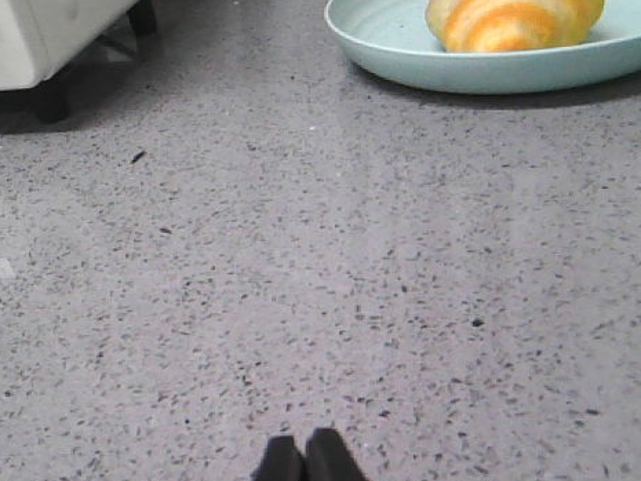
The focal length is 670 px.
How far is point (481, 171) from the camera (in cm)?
27.0
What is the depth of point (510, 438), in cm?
16.7
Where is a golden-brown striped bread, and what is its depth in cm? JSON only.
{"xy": [517, 14], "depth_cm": 30.3}
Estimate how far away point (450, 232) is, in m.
0.24
